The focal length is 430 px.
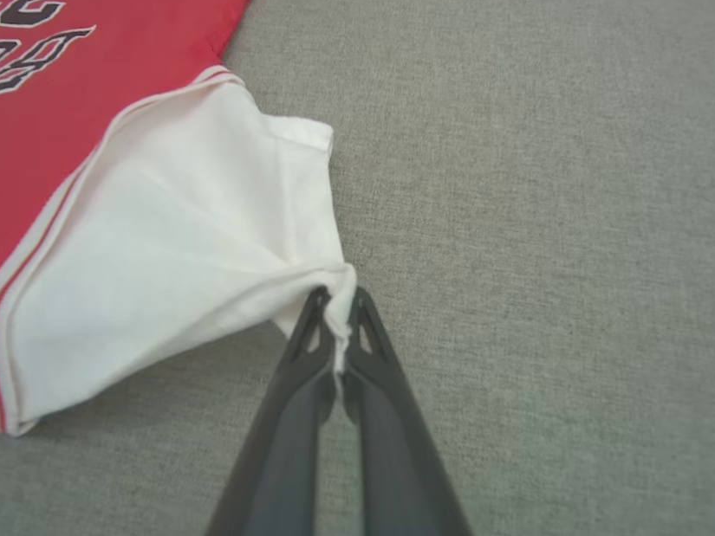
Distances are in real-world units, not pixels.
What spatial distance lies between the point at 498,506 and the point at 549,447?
0.024m

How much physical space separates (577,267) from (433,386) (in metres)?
0.071

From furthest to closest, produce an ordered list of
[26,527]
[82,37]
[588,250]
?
[82,37] → [588,250] → [26,527]

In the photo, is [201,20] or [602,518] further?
[201,20]

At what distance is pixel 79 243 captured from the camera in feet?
0.424

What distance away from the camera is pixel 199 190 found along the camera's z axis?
141mm

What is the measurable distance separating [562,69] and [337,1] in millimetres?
125

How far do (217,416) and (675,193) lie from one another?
0.640ft

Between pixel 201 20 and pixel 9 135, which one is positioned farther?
pixel 201 20

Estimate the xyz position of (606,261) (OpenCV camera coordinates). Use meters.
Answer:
(0.090, -0.002, 0.162)

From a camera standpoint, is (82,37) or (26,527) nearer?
(26,527)

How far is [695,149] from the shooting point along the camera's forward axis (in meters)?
0.193

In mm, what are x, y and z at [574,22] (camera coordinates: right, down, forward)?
(118, -135, 235)

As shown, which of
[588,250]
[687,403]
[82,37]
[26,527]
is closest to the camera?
[26,527]

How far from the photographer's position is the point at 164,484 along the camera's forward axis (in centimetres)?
12.2

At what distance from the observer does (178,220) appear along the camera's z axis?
0.134 meters

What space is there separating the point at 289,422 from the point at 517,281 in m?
0.112

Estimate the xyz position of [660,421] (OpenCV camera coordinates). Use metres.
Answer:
(0.094, 0.047, 0.138)

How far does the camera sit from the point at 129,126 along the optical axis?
156mm

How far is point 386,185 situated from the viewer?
0.170 m

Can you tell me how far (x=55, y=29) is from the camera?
208 mm

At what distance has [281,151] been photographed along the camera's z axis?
0.152 meters

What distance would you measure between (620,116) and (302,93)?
145 millimetres
